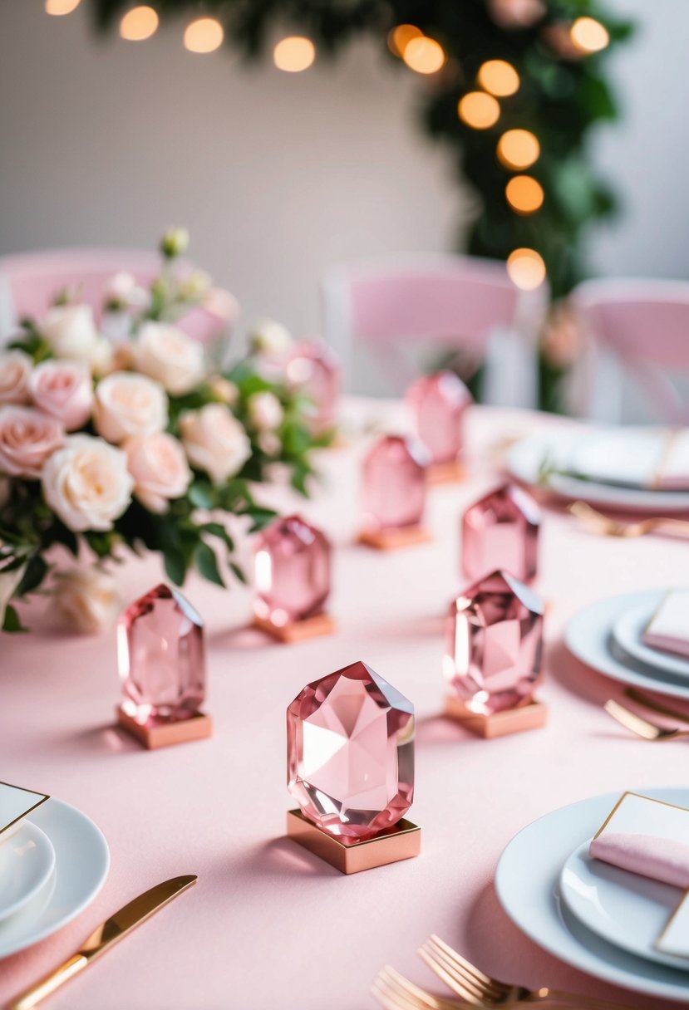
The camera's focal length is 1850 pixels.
**I'm wondering whether the white rose at (87, 482) is less wide than 0.04 m. Reply YES or NO.**
NO

**The blush pink rose at (158, 470) width?**
0.06 m

**If I'm looking through this camera, how far away is the white rose at (87, 482)?**
1.37 m

